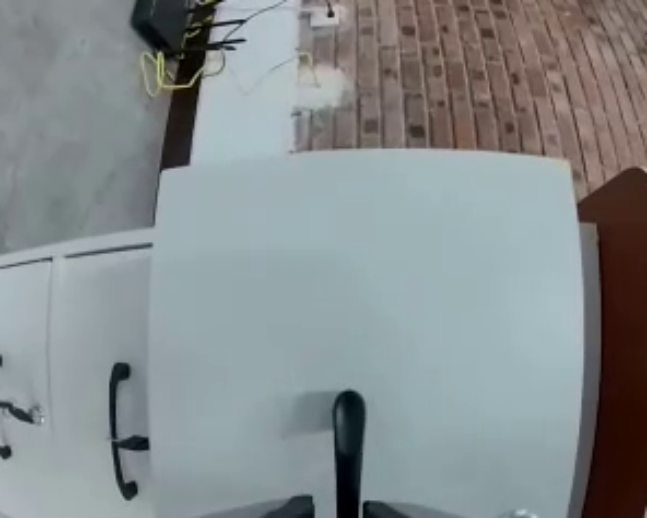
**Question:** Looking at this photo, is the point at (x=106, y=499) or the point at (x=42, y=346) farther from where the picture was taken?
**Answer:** The point at (x=42, y=346).

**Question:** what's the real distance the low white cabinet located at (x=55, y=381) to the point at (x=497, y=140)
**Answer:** Approximately 98.2 cm.

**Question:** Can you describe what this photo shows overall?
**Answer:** A large, plain white surface fills the middle of the view, with white cabinet fronts with black handles to its left. Behind it are a reddish-brown brick surface and a grey area, with a black device and some cables near the top. A brown, reddish panel stands along the right side.

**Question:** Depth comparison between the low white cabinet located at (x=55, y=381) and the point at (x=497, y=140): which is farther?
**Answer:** The point at (x=497, y=140).

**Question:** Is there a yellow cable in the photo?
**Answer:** Yes, there is a yellow cable near the top left.

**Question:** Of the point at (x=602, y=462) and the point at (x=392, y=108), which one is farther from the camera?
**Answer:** The point at (x=392, y=108).

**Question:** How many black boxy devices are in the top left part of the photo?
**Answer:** One

